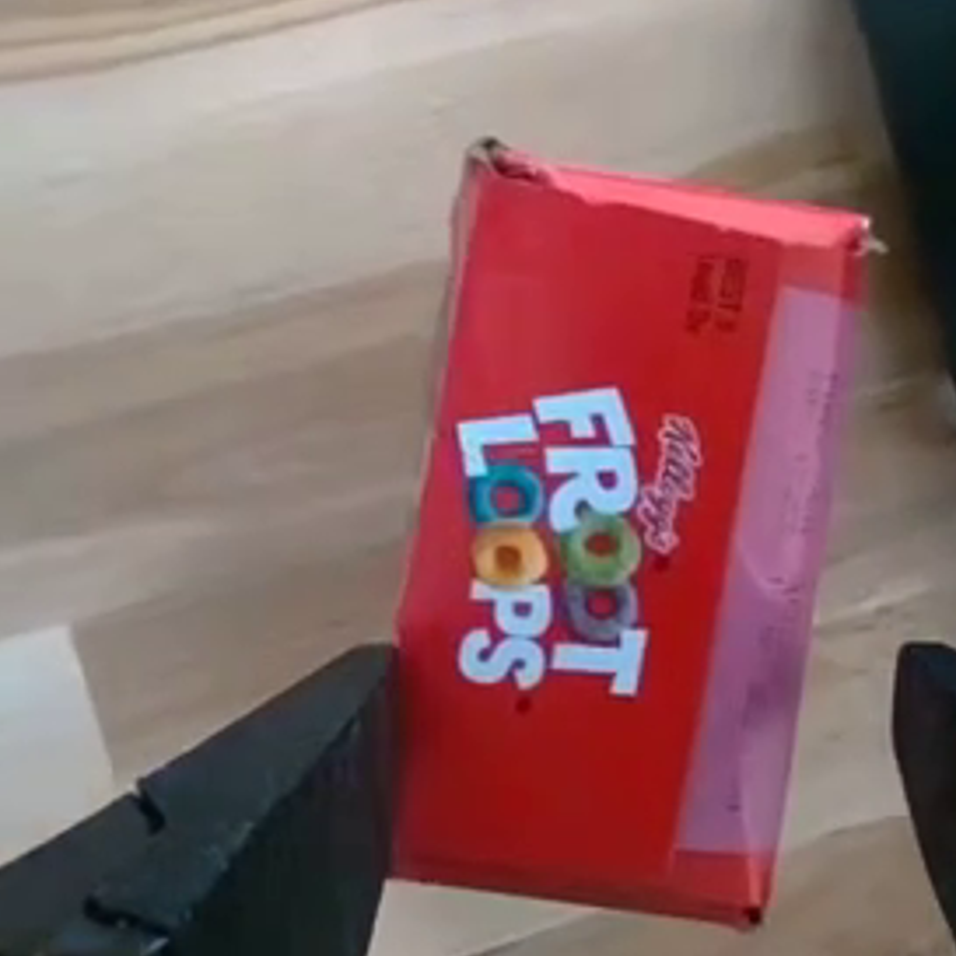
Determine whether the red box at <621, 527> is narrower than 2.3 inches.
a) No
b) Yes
b) Yes
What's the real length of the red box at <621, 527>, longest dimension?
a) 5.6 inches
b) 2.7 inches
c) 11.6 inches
b) 2.7 inches
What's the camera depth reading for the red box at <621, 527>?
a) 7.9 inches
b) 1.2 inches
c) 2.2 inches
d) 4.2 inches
d) 4.2 inches
